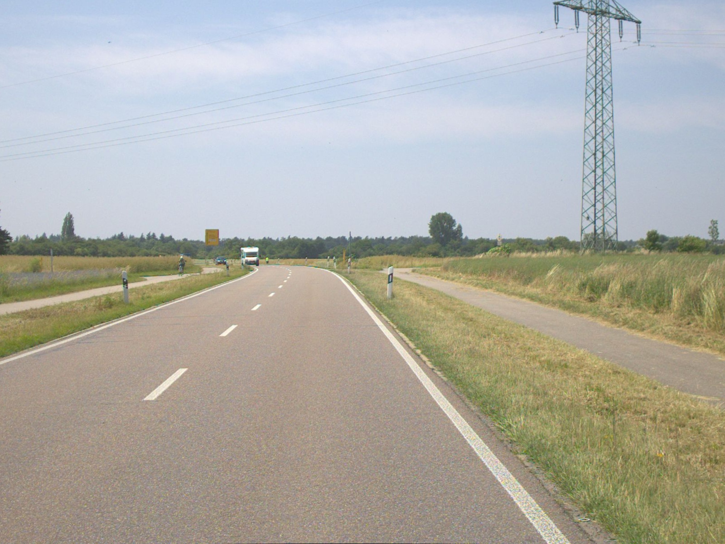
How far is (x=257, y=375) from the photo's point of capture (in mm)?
18770

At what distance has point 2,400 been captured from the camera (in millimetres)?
15946

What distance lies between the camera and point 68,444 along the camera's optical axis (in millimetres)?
12187

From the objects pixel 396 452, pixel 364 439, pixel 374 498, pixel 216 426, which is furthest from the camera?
pixel 216 426

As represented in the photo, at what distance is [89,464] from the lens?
432 inches

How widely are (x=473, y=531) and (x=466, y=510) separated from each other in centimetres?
74

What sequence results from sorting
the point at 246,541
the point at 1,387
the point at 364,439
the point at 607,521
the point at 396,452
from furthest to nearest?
the point at 1,387
the point at 364,439
the point at 396,452
the point at 607,521
the point at 246,541

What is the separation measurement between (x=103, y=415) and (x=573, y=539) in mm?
6892

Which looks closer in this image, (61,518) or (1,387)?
(61,518)

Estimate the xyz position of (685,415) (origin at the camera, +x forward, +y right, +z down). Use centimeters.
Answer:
(1591, 330, 146)

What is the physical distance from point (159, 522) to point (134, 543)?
0.61 m

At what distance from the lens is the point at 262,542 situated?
26.6ft

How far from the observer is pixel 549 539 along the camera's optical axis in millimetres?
8303

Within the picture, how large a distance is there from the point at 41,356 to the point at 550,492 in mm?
14935

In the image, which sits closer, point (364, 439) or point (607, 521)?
point (607, 521)

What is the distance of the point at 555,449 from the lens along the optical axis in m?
11.4

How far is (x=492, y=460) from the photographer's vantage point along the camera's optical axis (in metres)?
11.2

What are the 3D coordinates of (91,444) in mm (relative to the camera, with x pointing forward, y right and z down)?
(12142, -2125, 1346)

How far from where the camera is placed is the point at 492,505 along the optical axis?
9336mm

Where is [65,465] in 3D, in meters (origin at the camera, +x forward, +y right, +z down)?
(10.98, -2.11, 1.36)

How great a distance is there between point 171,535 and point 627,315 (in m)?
29.5

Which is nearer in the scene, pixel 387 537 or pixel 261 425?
pixel 387 537

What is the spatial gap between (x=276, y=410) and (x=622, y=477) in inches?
217
